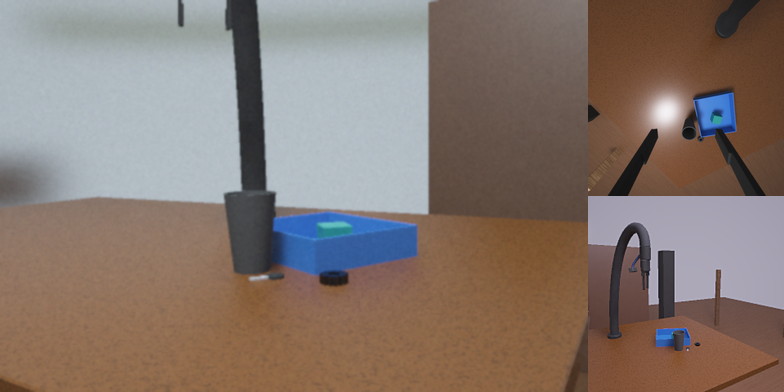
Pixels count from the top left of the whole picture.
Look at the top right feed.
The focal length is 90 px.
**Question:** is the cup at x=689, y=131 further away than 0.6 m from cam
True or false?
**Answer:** false

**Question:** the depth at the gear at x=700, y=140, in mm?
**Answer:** about 499 mm

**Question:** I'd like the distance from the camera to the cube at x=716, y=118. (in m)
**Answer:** about 0.421 m

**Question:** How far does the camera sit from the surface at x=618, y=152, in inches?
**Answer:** about 54.9 in

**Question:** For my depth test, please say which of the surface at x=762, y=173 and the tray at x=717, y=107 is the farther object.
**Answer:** the surface at x=762, y=173

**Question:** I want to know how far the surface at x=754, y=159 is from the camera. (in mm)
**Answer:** about 1424 mm

